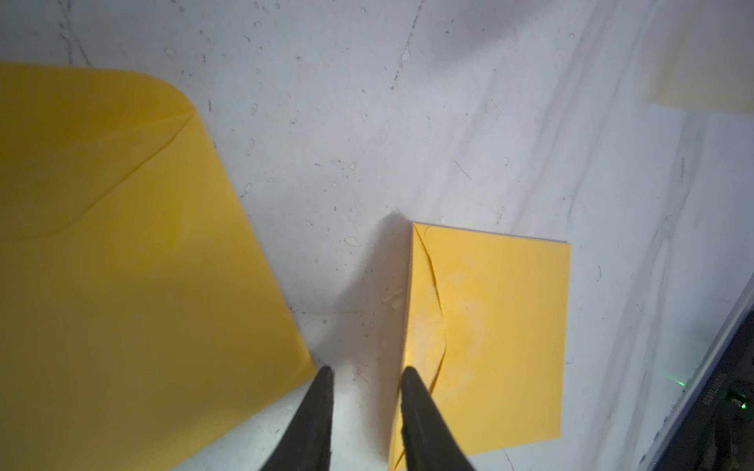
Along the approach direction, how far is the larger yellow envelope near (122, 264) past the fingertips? 1.6 centimetres.
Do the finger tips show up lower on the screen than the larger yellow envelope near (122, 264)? Yes.
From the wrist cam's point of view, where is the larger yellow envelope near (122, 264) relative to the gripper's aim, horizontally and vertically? Left 8.8 centimetres and up 3.6 centimetres.
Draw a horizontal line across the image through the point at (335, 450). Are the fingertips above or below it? Above.
